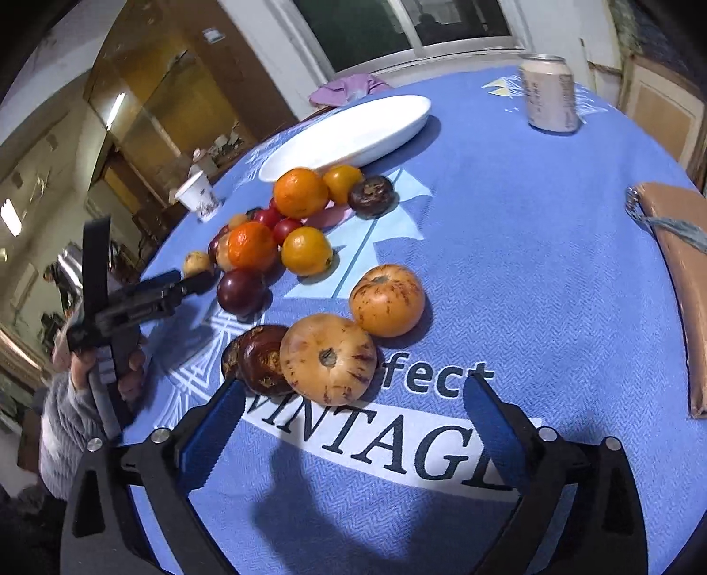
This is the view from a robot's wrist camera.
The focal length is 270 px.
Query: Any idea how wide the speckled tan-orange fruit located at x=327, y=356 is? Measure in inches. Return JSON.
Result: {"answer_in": 1.8}
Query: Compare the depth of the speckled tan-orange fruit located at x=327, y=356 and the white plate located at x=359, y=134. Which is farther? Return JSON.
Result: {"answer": "white plate"}
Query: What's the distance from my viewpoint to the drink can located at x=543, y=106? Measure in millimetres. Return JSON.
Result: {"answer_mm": 176}
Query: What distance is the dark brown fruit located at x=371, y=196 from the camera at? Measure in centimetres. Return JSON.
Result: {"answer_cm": 20.9}
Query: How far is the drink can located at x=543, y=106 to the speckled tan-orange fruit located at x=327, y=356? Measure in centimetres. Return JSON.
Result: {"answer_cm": 31.5}
